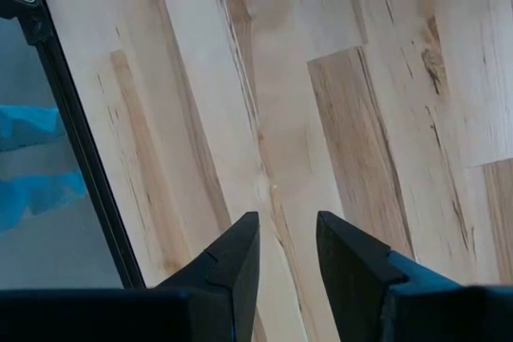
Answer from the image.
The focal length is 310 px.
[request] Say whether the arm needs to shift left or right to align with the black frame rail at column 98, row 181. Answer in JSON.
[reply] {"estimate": "left"}
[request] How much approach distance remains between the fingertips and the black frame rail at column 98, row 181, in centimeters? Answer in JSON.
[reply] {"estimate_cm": 14.7}
